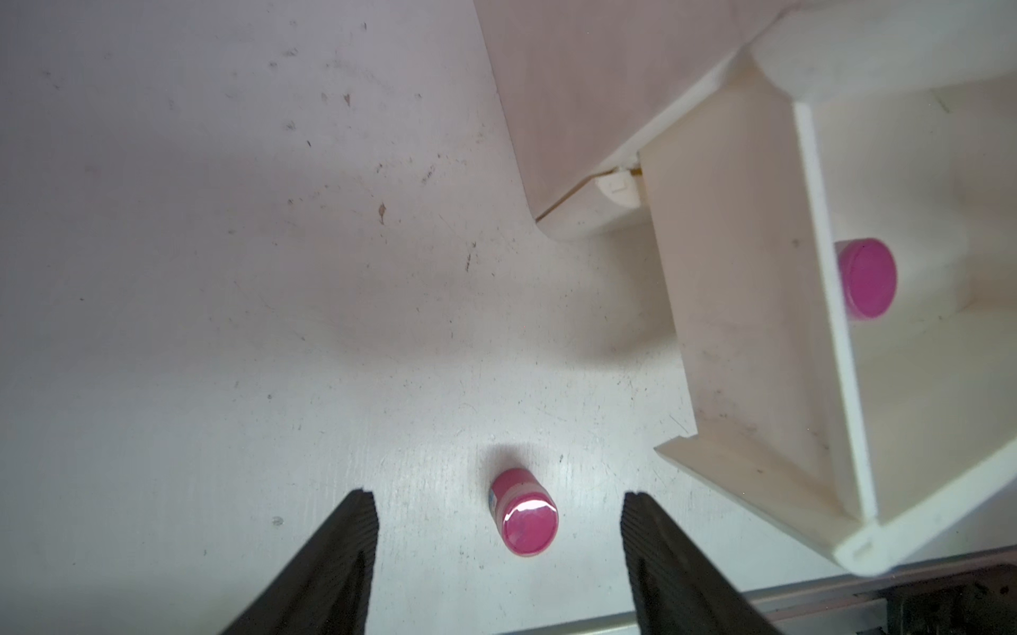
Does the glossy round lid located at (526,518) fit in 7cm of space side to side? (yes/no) Yes
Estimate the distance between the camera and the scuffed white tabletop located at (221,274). 18.4cm
